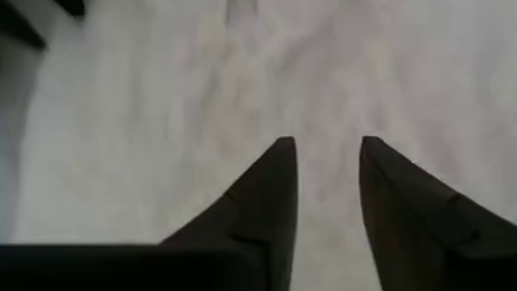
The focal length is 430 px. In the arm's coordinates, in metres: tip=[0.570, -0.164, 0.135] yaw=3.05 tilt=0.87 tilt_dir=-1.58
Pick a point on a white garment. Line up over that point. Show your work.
White garment: pixel (395, 44)
Going straight down, the gripper lands at: (332, 231)
Offset right in the picture ≈ 0.038 m
Offset up in the picture ≈ 0.092 m
Picture right, in the arm's axes = (cos(yaw), sin(yaw)) = (cos(3.05), sin(3.05)) = (-0.996, 0.091)
Picture up, in the arm's axes = (-sin(yaw), cos(yaw)) = (-0.091, -0.996)
Move = offset right × picture right + offset up × picture up = 0.038 × (-0.996, 0.091) + 0.092 × (-0.091, -0.996) = (-0.046, -0.088) m
Goal = tip + move = (0.570, -0.164) + (-0.046, -0.088) = (0.524, -0.252) m
Length of the move = √((-0.046)² + (-0.088)²) = 0.099 m
Already lined up (within 0.02 m)? 0.099 ≥ 0.02, so no
